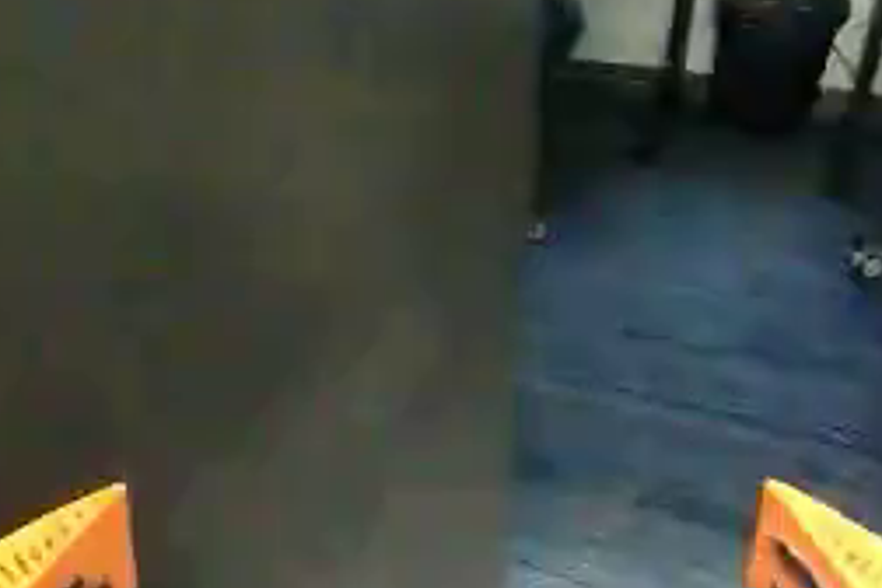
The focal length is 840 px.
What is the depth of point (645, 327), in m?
1.750
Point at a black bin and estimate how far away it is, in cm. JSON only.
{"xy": [778, 26], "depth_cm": 238.8}
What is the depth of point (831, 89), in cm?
264.9
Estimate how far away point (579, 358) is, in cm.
166.3
